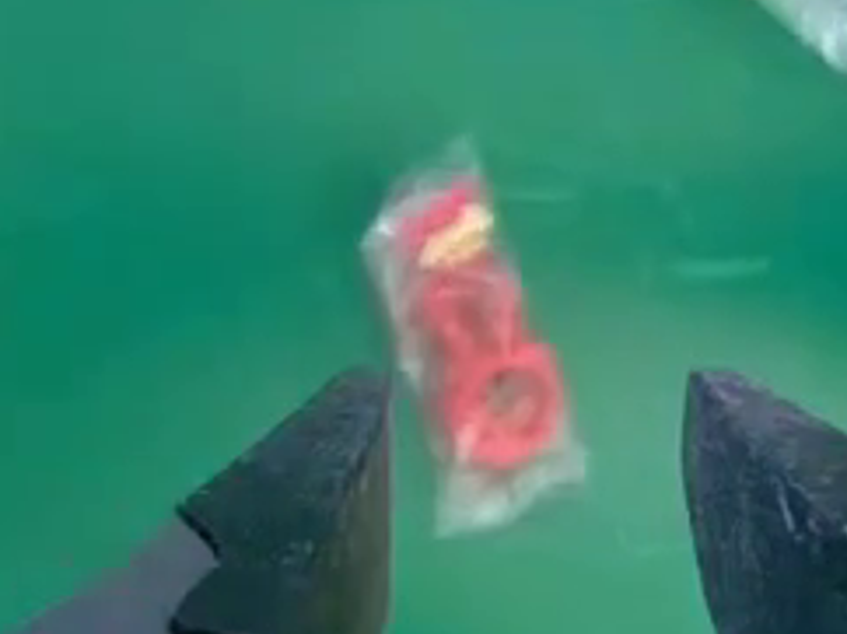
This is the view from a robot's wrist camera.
[INFO] the red candy at 467,345 measured length: 2.9 inches
[INFO] width of the red candy at 467,345: 1.1 inches
[INFO] range to the red candy at 467,345: 8.9 inches
